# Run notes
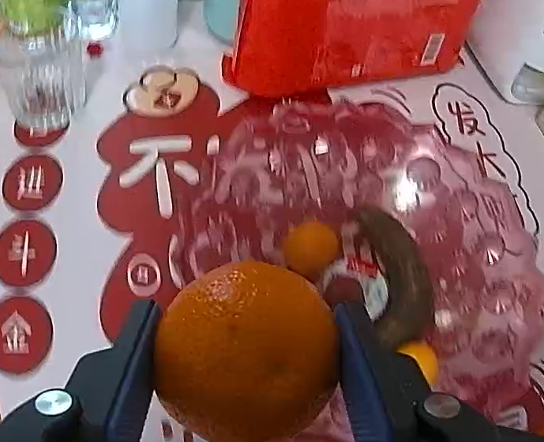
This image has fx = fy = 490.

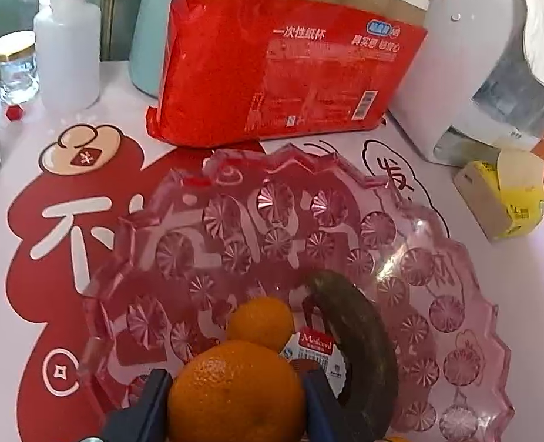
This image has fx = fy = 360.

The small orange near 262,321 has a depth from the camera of 19.7 cm.
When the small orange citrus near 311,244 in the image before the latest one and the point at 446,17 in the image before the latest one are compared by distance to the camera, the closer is the small orange citrus near 311,244 in the image before the latest one.
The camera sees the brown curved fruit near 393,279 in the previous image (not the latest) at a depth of 36.4 cm.
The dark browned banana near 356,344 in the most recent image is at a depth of 22.6 cm.
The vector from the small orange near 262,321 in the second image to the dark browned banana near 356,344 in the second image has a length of 7.2 cm.
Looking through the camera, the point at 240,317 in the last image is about 19.8 cm away.
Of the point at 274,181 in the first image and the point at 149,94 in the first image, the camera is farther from the point at 149,94 in the first image.
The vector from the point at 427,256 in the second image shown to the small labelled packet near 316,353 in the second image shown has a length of 11.6 cm.
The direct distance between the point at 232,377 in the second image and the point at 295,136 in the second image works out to 31.9 cm.
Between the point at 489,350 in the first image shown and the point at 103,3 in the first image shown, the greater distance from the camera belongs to the point at 103,3 in the first image shown.
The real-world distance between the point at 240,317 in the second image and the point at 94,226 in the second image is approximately 13.3 cm.
